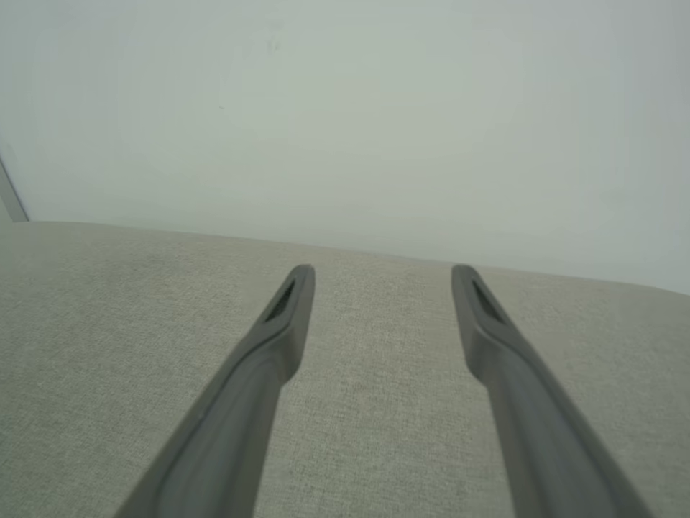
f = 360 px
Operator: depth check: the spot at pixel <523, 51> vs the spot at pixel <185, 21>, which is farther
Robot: the spot at pixel <185, 21>
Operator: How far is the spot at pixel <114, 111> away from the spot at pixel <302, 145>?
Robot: 35.6 centimeters
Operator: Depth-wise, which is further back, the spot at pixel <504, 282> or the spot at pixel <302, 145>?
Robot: the spot at pixel <302, 145>
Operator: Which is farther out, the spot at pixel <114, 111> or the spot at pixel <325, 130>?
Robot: the spot at pixel <114, 111>
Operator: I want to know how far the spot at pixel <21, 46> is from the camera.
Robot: 64.1 centimeters
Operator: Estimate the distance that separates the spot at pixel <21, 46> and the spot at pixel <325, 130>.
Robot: 57.4 centimeters
